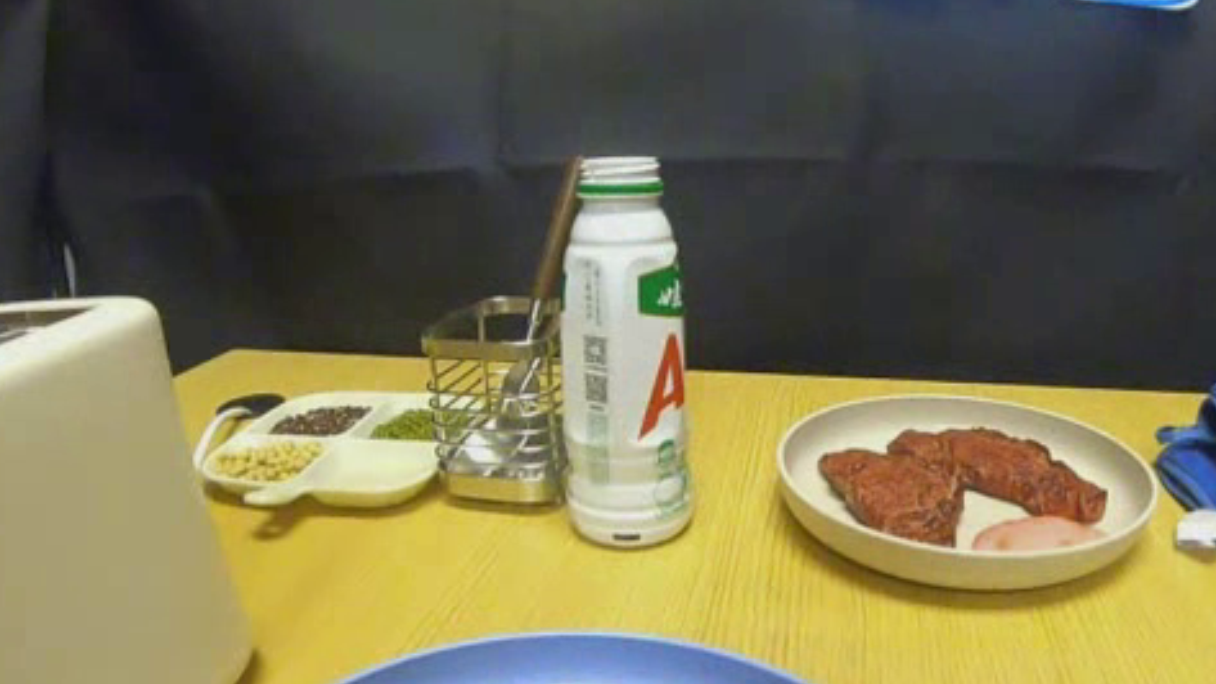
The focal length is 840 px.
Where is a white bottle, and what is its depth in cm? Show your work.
Position in the image: (623, 281)
Endpoints: (561, 353), (684, 350)
Size in pixels = √((684 − 561)² + (353 − 350)²) = 123 px
Physical size ≈ 5.7 cm
Distance from the camera = focal length × physical size ÷ size in pixels = 840 × 5.7 ÷ 123 = 38.9 cm
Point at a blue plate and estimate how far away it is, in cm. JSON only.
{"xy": [554, 672], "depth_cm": 29.6}
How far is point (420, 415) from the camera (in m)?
0.547
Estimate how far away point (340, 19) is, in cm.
63.6
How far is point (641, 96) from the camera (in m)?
0.649
